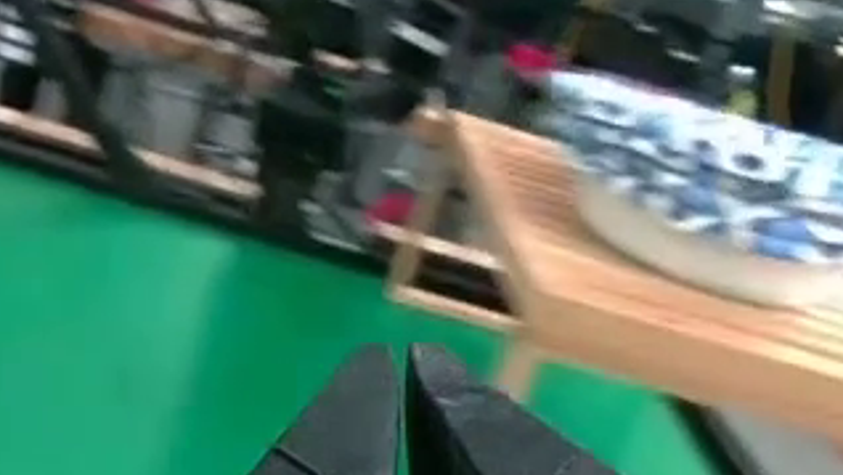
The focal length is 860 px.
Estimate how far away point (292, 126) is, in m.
0.736
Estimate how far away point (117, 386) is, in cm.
48.7
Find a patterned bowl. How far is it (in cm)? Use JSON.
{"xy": [754, 208], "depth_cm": 35.2}
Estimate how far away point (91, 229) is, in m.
0.685
